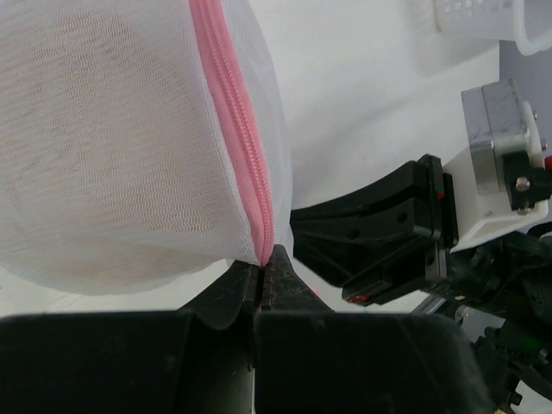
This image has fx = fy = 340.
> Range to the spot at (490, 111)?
roughly 15.1 centimetres
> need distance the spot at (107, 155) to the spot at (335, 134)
roughly 22.4 centimetres
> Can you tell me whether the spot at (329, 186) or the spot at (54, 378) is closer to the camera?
the spot at (54, 378)
